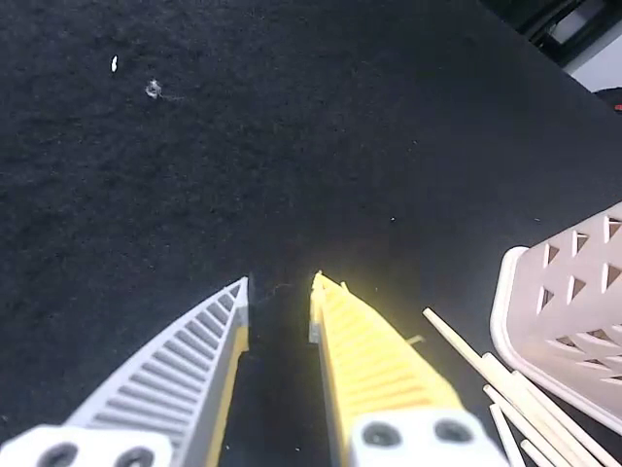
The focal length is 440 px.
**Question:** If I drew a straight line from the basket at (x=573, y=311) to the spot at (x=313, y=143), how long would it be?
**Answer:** 13.7 cm

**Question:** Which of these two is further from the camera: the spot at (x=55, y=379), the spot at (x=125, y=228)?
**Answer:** the spot at (x=125, y=228)

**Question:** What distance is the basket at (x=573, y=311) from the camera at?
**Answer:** 18.3 cm

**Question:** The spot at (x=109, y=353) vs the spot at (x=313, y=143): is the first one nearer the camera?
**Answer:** yes

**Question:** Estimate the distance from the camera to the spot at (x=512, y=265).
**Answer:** 23.6 cm

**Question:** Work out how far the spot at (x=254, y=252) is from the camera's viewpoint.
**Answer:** 18.9 cm

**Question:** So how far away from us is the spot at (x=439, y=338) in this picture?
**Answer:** 20.6 cm

